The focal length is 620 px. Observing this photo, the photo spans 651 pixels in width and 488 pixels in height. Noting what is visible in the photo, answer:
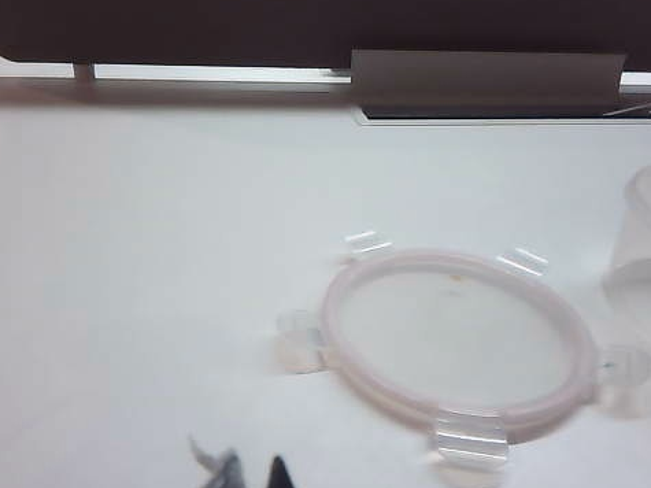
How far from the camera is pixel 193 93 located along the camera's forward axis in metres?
0.738

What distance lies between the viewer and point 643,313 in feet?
1.335

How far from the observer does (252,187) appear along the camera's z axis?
53.1 cm

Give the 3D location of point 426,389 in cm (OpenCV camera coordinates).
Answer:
(5.4, 7.7, 33.2)

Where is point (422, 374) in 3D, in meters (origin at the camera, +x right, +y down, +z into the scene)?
(0.053, 0.071, 0.341)

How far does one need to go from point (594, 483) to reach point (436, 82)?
0.585 m

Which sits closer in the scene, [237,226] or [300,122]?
[237,226]

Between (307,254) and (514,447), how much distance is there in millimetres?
196

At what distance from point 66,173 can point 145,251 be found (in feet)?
0.497

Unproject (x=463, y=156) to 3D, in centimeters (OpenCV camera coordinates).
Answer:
(13.9, -8.7, 62.4)

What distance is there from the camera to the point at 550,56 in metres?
0.797

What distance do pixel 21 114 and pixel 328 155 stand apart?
320 mm

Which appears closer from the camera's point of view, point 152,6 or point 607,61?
point 152,6

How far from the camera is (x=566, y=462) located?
0.300 m

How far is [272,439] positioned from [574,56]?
2.292ft

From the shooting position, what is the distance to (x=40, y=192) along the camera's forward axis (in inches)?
19.51

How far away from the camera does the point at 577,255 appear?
47.1 cm

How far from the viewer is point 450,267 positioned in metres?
0.434

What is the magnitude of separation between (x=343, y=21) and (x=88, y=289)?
0.494 metres

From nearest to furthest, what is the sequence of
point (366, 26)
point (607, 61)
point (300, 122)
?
1. point (300, 122)
2. point (366, 26)
3. point (607, 61)

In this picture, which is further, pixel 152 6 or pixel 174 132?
pixel 152 6

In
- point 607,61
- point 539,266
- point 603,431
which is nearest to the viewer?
point 603,431

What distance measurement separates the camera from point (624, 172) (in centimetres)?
62.0
